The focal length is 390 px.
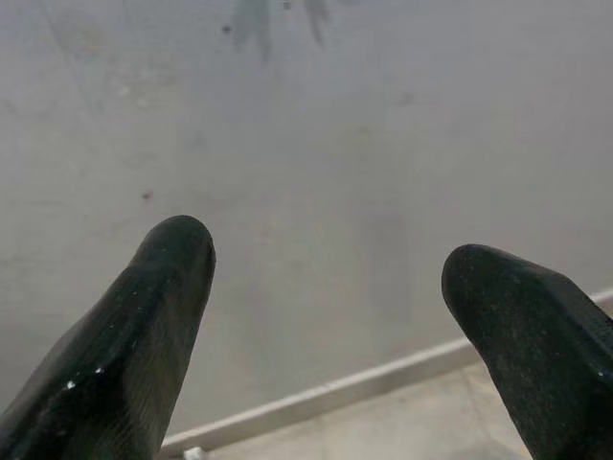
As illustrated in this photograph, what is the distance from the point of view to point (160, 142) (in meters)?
0.53

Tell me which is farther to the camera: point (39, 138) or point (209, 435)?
point (209, 435)

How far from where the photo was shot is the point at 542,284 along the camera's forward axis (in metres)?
0.07

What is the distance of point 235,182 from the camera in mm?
575

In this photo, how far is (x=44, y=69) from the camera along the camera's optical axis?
1.505ft

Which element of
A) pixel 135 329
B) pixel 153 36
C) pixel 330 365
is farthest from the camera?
pixel 330 365

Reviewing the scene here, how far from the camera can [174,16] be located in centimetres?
45.8

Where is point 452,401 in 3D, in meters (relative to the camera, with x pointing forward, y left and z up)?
(0.853, -0.325, -0.382)

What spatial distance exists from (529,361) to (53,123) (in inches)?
22.63

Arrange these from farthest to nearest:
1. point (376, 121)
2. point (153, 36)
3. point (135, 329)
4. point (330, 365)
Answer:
point (330, 365), point (376, 121), point (153, 36), point (135, 329)

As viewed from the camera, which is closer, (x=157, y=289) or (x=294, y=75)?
(x=157, y=289)

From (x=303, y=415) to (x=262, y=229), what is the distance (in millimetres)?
497

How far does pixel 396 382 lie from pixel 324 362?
7.45 inches

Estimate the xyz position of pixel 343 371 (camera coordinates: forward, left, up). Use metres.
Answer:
(0.848, -0.081, -0.312)

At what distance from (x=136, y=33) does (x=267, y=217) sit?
30.0 centimetres

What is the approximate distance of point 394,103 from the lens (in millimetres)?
561

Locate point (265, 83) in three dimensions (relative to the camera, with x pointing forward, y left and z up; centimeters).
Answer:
(51.4, 5.4, 19.3)

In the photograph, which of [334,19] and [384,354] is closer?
[334,19]

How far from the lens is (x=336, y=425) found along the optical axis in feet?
2.84

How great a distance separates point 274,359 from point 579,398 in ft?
2.56

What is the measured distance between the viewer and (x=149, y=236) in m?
0.09

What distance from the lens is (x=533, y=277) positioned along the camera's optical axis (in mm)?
74

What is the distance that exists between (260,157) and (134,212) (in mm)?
200
